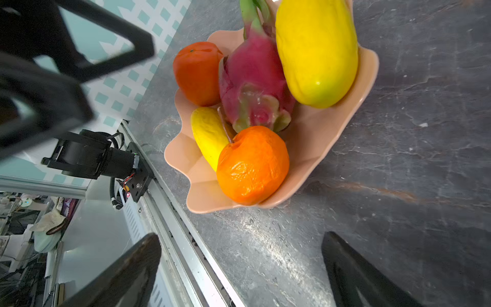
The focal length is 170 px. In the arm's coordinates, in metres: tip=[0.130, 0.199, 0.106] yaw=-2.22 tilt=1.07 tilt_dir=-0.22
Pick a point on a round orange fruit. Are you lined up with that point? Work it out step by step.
Round orange fruit: at (253, 167)
Where the gripper would land, going straight down: (300, 241)
Error right in the image: about 0.005 m, after correcting for the viewing angle (in raw pixels, the point is left of the landing spot)
Error up in the image: about 0.044 m
Image right, in the arm's axes = (cos(yaw), sin(yaw)) = (cos(-2.22), sin(-2.22)) = (-0.605, -0.797)
Image up, in the arm's axes = (-sin(yaw), cos(yaw)) = (0.797, -0.605)
Move = error right * image right + error up * image up = 0.005 * (-0.605, -0.797) + 0.044 * (0.797, -0.605) = (0.032, -0.031) m
Goal = tip + move = (0.130, 0.199) + (0.032, -0.031) = (0.162, 0.168) m
Distance to move = sqrt(0.032^2 + (-0.031)^2) = 0.045 m
Lined up (within 0.02 m)? 0.045 >= 0.02, so no
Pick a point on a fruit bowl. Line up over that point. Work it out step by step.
Fruit bowl: at (317, 139)
Where the gripper would land, going straight down: (300, 241)
Error right in the image: about 0.041 m
Error up in the image: about 0.072 m
Image right, in the arm's axes = (cos(yaw), sin(yaw)) = (cos(-2.22), sin(-2.22)) = (-0.605, -0.797)
Image up, in the arm's axes = (-sin(yaw), cos(yaw)) = (0.797, -0.605)
Move = error right * image right + error up * image up = 0.041 * (-0.605, -0.797) + 0.072 * (0.797, -0.605) = (0.033, -0.076) m
Goal = tip + move = (0.130, 0.199) + (0.033, -0.076) = (0.163, 0.123) m
Distance to move = sqrt(0.033^2 + (-0.076)^2) = 0.083 m
Lined up to begin with (within 0.02 m)? 0.083 >= 0.02, so no
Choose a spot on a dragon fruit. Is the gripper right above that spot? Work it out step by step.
Dragon fruit: at (258, 100)
Where the gripper would land, going straight down: (300, 241)
Error right in the image: about 0.005 m, after correcting for the viewing angle (in raw pixels, the point is left of the landing spot)
Error up in the image: about 0.106 m
Image right, in the arm's axes = (cos(yaw), sin(yaw)) = (cos(-2.22), sin(-2.22)) = (-0.605, -0.797)
Image up, in the arm's axes = (-sin(yaw), cos(yaw)) = (0.797, -0.605)
Move = error right * image right + error up * image up = 0.005 * (-0.605, -0.797) + 0.106 * (0.797, -0.605) = (0.081, -0.068) m
Goal = tip + move = (0.130, 0.199) + (0.081, -0.068) = (0.211, 0.131) m
Distance to move = sqrt(0.081^2 + (-0.068)^2) = 0.106 m
Lined up (within 0.02 m)? 0.106 >= 0.02, so no
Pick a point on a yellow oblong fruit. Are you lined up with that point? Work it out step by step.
Yellow oblong fruit: at (208, 132)
Where the gripper would land, going straight down: (300, 241)
Error right in the image: about -0.068 m
Error up in the image: about 0.106 m
Image right, in the arm's axes = (cos(yaw), sin(yaw)) = (cos(-2.22), sin(-2.22)) = (-0.605, -0.797)
Image up, in the arm's axes = (-sin(yaw), cos(yaw)) = (0.797, -0.605)
Move = error right * image right + error up * image up = -0.068 * (-0.605, -0.797) + 0.106 * (0.797, -0.605) = (0.126, -0.010) m
Goal = tip + move = (0.130, 0.199) + (0.126, -0.010) = (0.256, 0.189) m
Distance to move = sqrt(0.126^2 + (-0.010)^2) = 0.126 m
Lined up (within 0.02 m)? 0.126 >= 0.02, so no
